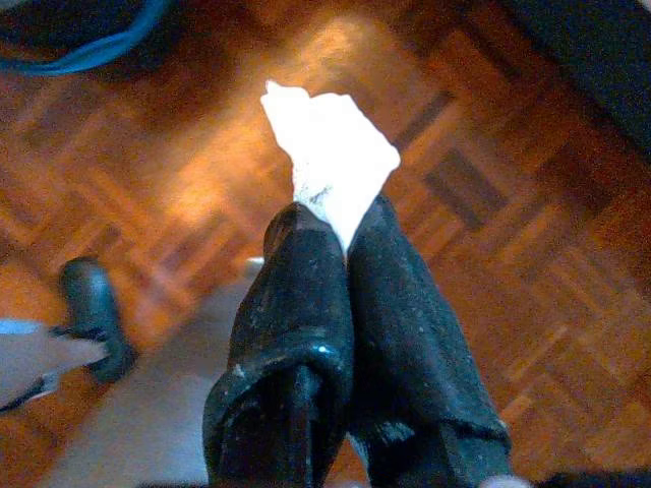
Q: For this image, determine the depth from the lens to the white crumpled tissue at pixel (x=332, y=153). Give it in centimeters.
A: about 8.3 centimeters
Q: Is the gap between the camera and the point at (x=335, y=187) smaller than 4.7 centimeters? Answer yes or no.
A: no
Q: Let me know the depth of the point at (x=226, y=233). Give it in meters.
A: about 0.635 meters
